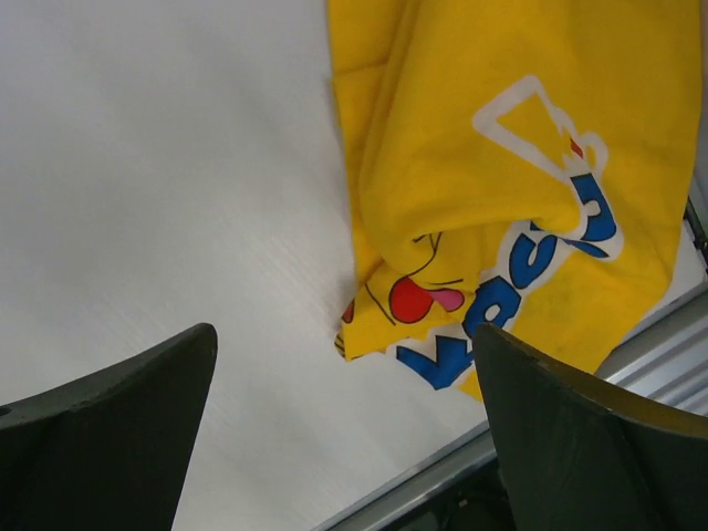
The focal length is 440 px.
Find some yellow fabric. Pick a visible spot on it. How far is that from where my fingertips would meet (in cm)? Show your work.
Where the fingertips would meet: pixel (343, 328), depth ≈ 14.9 cm
Yellow fabric: pixel (495, 116), depth ≈ 22.6 cm
Ahead = object depth - fingertip depth = 22.6 - 14.9 = 7.7 cm
Right of the fingertips ≈ 7.8 cm
Down from the fingertips ≈ -10.0 cm
Straight-line distance = √(ahead² + right² + down²) = √(7.7² + 7.8² + (-10.0)²) = 14.8 cm
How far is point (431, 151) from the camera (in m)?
0.217
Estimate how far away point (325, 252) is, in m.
0.296
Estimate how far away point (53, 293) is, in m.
0.286
